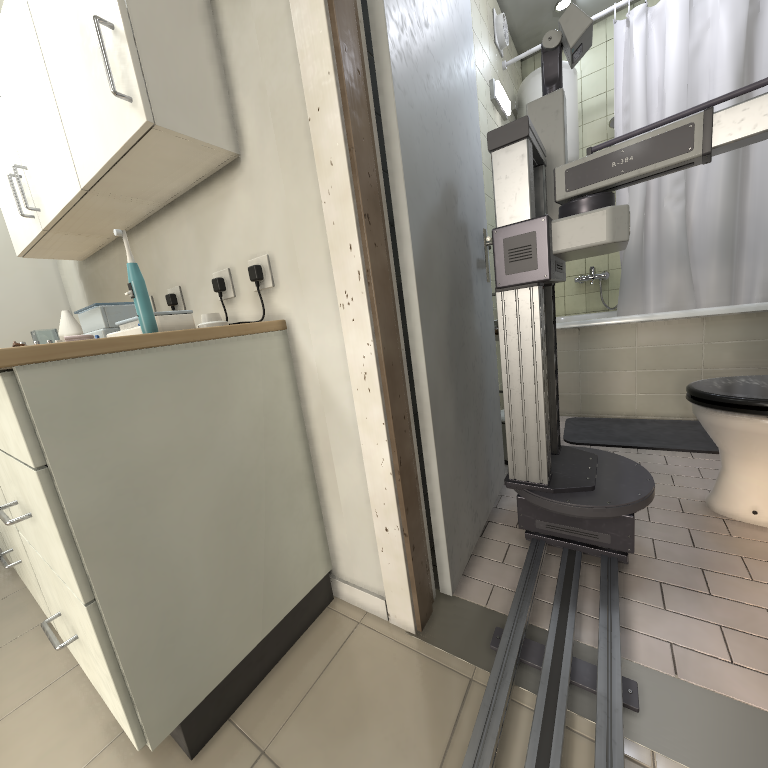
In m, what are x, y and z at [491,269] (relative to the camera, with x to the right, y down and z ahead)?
(0.602, -0.641, 1.867)

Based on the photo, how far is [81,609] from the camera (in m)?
0.591

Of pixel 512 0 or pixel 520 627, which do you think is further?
pixel 512 0

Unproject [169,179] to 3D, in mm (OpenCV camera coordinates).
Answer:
(-593, -565, 921)

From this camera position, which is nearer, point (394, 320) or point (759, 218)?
point (394, 320)

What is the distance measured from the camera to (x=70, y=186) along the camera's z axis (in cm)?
94.5

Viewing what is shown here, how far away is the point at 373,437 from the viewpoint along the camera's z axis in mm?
815

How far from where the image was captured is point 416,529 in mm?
885

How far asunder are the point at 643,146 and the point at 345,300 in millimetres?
832

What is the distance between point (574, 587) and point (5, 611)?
6.401 ft

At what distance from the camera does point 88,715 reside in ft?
2.681

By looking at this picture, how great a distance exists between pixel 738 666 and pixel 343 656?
89.7 cm

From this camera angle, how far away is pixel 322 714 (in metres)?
0.749

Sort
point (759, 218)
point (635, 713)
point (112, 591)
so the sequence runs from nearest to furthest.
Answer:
point (112, 591) → point (635, 713) → point (759, 218)

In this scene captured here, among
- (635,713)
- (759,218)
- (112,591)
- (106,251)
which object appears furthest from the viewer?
(759,218)

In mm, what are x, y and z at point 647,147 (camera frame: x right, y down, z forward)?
(647, -581, 819)

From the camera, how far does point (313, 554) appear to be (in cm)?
98.7

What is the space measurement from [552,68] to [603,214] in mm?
601

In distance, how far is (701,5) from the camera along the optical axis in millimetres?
1627

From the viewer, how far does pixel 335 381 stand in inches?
33.85

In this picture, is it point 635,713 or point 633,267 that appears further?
point 633,267

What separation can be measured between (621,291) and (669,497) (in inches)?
50.62

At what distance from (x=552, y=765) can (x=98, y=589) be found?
858 mm
